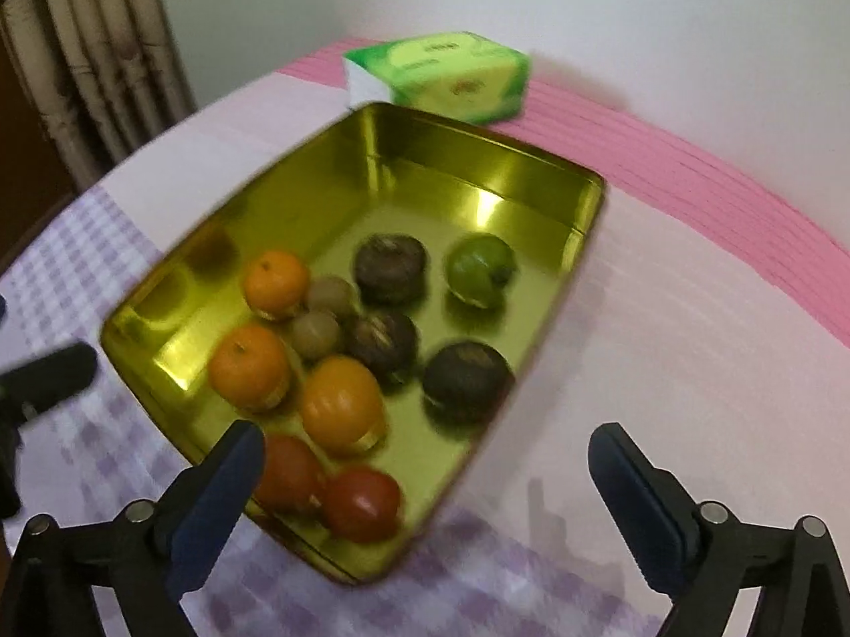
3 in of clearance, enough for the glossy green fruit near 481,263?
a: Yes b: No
a: Yes
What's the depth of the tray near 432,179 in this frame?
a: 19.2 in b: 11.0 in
b: 11.0 in
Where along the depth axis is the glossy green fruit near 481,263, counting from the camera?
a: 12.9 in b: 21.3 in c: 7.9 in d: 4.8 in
c: 7.9 in
